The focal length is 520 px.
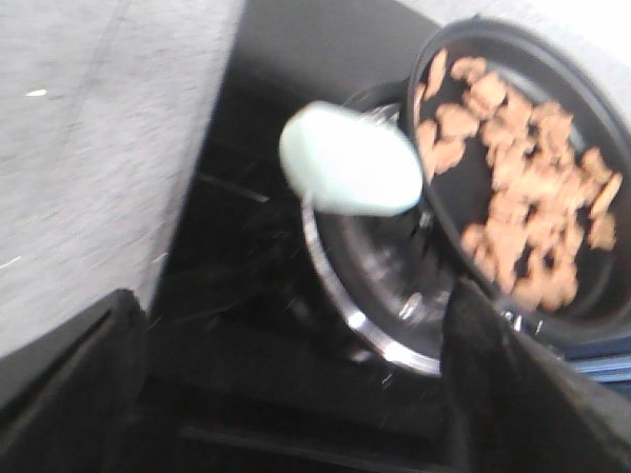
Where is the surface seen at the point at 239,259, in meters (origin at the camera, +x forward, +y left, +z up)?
(0.262, 0.038, -0.012)

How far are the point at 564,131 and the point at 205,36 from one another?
21.7cm

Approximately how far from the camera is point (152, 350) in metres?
0.228

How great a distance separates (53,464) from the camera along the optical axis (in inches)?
2.95

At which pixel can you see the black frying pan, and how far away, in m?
[467,51], 0.281 m

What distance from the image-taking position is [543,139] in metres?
0.296

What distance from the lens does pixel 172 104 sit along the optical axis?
27.5 centimetres

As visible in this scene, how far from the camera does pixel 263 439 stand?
239mm

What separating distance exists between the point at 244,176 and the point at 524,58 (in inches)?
6.79

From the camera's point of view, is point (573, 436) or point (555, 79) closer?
point (573, 436)

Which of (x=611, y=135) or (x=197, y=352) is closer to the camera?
(x=197, y=352)

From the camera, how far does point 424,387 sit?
289 millimetres

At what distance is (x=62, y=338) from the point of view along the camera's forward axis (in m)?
0.082

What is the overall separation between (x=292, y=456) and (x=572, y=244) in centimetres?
17.5

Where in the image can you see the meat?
(518, 188)

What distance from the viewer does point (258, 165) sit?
28.6 cm

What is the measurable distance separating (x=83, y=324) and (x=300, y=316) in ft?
0.608

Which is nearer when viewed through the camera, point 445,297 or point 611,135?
point 445,297

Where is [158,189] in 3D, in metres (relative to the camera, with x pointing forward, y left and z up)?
(0.256, 0.078, 0.024)
